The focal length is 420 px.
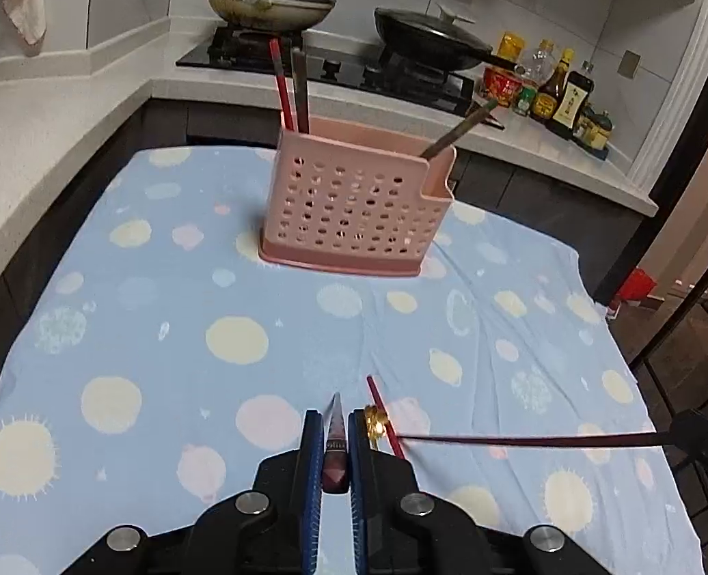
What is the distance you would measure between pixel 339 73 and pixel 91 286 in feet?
2.593

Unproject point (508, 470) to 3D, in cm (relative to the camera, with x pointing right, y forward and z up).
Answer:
(13.4, 31.7, -15.3)

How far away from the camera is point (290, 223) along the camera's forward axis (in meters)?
0.407

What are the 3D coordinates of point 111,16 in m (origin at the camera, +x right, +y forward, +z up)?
(-0.498, 0.640, 0.586)

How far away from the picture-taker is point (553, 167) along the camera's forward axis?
2.903 feet

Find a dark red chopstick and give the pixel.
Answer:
(334,439)

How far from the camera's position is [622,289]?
4.434ft

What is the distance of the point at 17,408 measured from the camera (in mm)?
233

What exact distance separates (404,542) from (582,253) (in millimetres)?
1233

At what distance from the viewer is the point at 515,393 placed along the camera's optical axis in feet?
1.270

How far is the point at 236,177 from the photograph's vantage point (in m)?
0.532

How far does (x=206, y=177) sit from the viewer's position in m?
0.515

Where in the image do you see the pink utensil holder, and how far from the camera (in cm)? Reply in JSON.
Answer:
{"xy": [355, 203], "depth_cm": 39.9}

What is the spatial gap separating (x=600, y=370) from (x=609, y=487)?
6.61 inches

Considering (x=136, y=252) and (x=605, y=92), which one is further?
(x=605, y=92)

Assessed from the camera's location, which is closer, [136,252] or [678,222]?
[136,252]

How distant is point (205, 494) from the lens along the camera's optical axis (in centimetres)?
24.2

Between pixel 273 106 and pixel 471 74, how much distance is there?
2.804 ft
